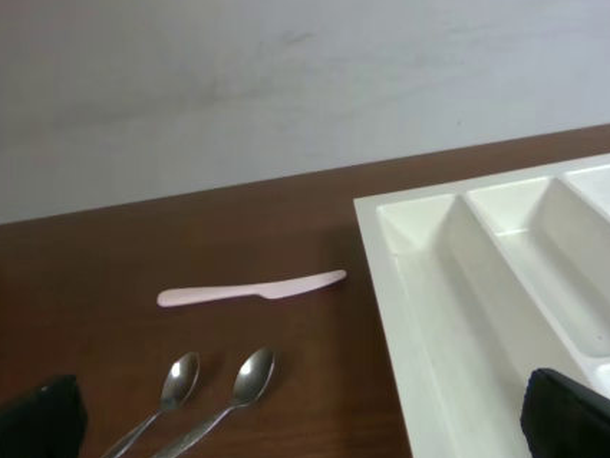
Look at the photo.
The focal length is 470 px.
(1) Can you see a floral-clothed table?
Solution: Nope.
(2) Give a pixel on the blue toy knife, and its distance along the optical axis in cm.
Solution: Not in the image.
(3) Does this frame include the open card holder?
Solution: Nope.
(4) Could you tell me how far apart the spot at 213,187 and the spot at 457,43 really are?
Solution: 36.0 cm.
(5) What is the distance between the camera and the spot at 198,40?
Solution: 56.0 cm.
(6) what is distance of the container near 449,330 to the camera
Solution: 33.5 cm.
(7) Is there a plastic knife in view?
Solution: Yep.
